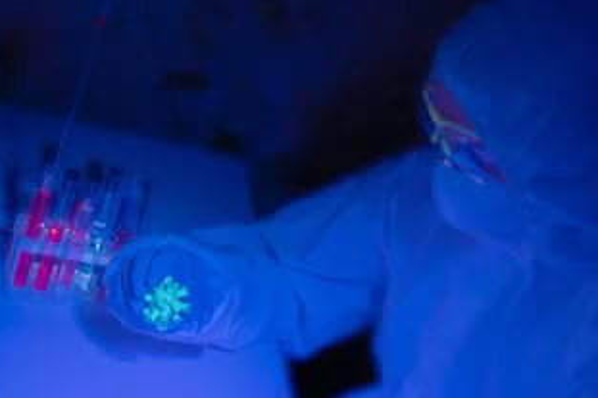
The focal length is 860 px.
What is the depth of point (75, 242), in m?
1.378
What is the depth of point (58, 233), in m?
1.371
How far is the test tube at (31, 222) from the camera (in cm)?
136.5
